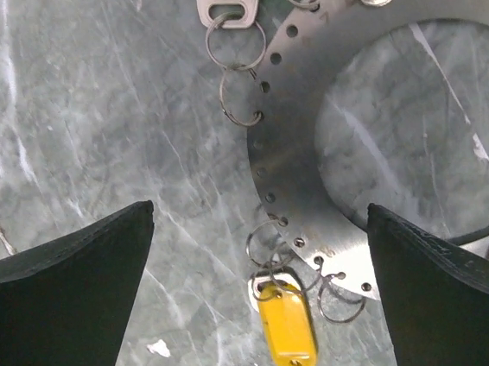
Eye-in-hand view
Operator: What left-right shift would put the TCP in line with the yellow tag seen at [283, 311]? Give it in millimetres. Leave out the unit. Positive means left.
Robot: -11
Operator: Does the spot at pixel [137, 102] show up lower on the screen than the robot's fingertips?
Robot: no
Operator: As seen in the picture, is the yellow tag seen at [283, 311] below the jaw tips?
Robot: yes
